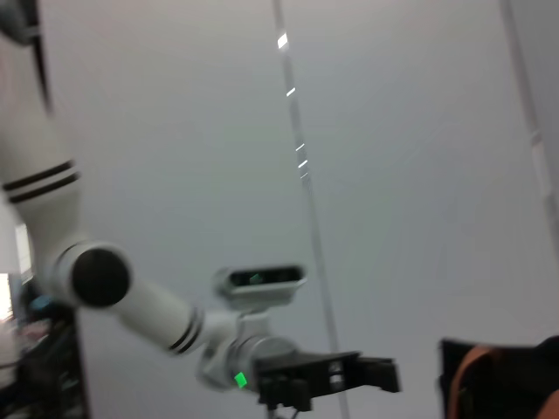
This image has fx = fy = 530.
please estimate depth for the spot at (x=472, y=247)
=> Around 91.2 centimetres.
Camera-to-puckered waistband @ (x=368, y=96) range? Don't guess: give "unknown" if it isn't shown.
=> unknown
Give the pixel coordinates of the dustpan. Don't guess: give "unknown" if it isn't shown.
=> unknown
